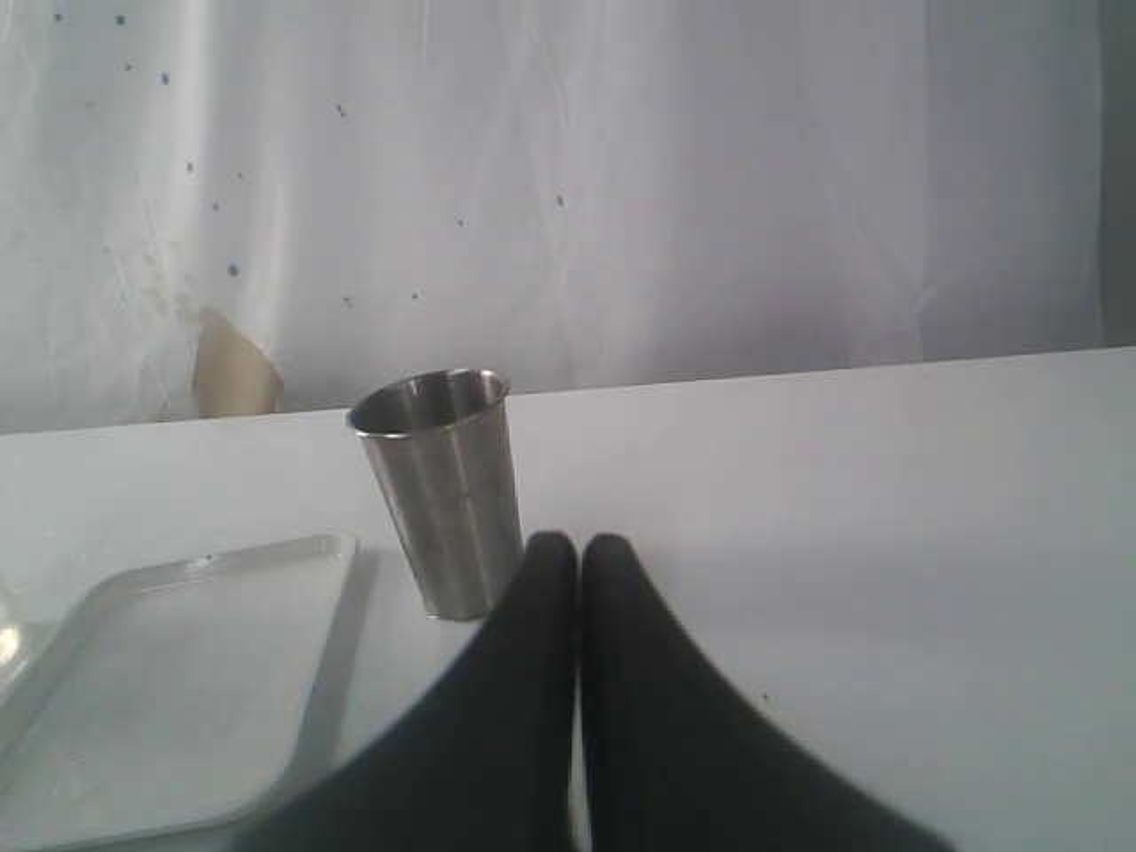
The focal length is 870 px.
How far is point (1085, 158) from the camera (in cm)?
59.8
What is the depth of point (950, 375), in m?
0.605
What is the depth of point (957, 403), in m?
0.557
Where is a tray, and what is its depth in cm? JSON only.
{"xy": [176, 693], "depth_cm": 41.4}
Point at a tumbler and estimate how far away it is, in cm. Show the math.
Position in the image: (444, 489)
Endpoints: (393, 519), (511, 469)
Apparent span = sqrt((511 - 393)**2 + (519 - 469)**2) = 128 px
Real span ~ 6.1 cm
Depth = focal length * real span / apparent span = 870 * 6.1 / 128 = 41.5 cm
